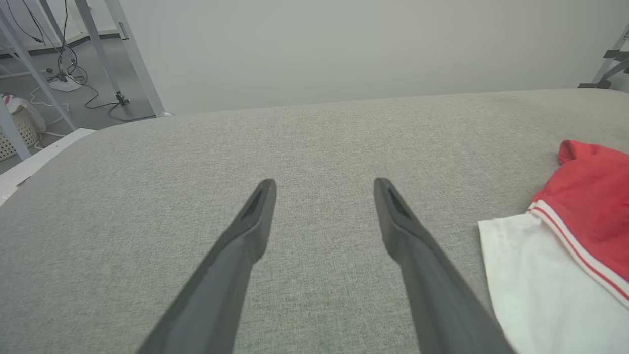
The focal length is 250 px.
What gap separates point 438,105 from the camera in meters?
0.354

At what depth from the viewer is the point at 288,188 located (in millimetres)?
228

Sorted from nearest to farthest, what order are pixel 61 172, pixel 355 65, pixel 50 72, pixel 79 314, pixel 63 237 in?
pixel 79 314
pixel 63 237
pixel 61 172
pixel 355 65
pixel 50 72

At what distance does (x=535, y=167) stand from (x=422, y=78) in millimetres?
396

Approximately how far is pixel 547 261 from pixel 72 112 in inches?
63.75

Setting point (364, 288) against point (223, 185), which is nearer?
point (364, 288)

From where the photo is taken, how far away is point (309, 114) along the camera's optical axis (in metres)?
0.342

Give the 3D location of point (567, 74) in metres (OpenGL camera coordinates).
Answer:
(0.641, 0.259, -0.582)

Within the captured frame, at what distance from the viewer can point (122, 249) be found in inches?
7.35

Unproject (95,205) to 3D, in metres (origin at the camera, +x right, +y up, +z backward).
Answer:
(-0.202, -0.026, -0.222)

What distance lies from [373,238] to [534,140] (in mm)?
246

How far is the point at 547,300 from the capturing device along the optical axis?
154 millimetres

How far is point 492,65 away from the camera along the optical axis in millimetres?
557

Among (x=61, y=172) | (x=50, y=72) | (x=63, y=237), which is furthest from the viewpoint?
(x=50, y=72)

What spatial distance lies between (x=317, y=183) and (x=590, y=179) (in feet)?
0.741

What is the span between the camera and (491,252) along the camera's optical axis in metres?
0.176

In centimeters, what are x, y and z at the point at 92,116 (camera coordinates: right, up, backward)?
(-98.1, 26.5, -105.1)

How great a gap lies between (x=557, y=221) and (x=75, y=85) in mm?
1931

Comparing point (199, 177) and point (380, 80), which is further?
point (380, 80)

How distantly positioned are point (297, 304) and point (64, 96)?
1.759 m

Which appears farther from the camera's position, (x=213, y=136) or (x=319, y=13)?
(x=319, y=13)

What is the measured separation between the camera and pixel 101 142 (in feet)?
1.028

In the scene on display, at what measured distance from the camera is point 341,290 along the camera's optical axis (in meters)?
0.162
